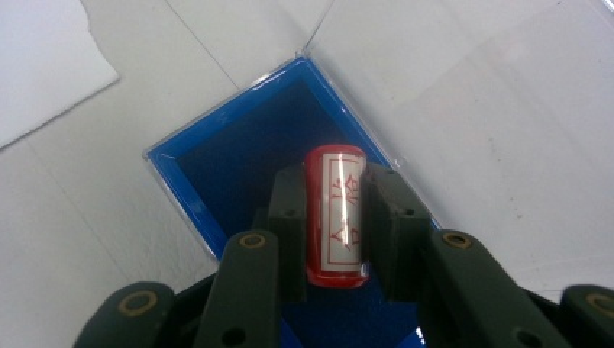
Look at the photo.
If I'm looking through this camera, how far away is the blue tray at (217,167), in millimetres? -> 133 mm
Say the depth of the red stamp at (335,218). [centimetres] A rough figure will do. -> 9 cm
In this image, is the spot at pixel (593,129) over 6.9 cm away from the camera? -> yes
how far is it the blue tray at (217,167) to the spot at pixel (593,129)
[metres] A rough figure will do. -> 0.20 m
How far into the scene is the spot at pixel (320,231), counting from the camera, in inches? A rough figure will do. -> 3 in
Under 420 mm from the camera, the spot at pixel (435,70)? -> yes
